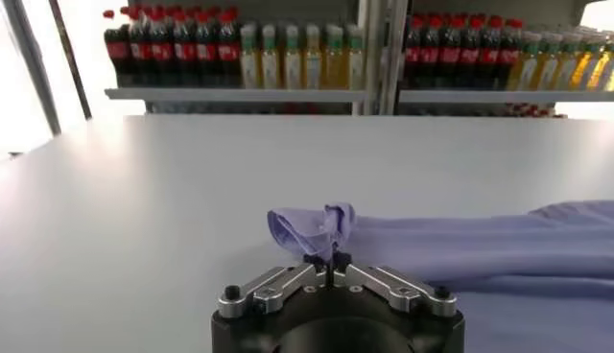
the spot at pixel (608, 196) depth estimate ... 0.366 m.
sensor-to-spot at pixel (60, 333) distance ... 0.203 m.
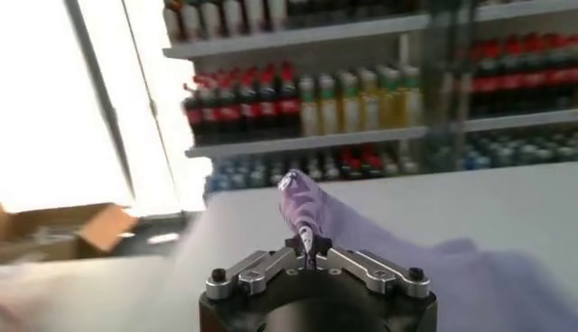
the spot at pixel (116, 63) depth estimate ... 1.612 m.
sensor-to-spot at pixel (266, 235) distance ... 0.447 m.
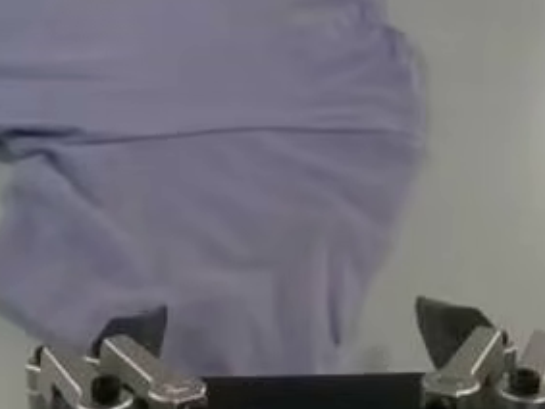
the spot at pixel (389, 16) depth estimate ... 0.472 m.
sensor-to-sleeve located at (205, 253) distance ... 0.274 m.
